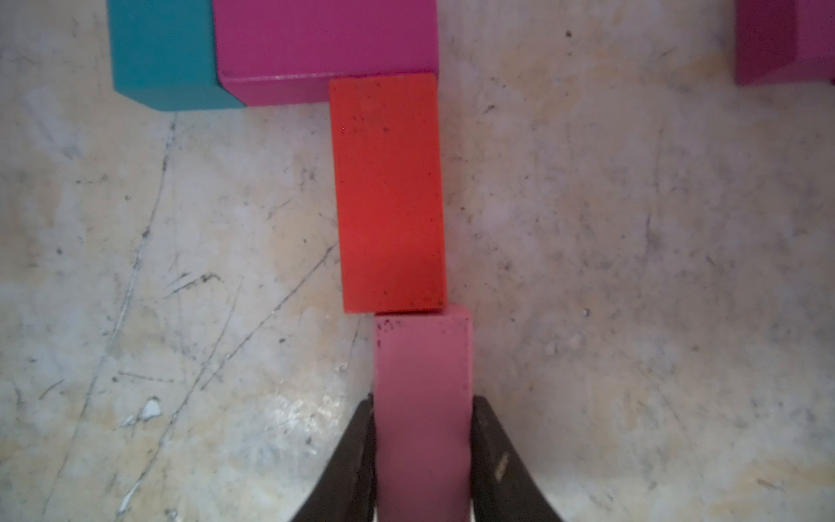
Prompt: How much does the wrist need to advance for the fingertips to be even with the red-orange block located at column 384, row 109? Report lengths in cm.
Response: I'd say 2.5 cm.

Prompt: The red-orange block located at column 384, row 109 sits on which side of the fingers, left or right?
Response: Hmm, left.

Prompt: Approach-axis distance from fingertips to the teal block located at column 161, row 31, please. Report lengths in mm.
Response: About 33 mm.

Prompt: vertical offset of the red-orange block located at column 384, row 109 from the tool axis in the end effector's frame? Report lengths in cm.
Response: Go 8.6 cm up.

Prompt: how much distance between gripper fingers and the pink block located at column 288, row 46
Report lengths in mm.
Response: 111 mm away.

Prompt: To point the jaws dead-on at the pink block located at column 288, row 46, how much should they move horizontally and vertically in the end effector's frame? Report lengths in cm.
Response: It's 3.6 cm left and 10.0 cm up.

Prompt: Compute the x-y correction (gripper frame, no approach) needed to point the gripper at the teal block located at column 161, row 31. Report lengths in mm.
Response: It's 71 mm left and 104 mm up in the gripper's frame.

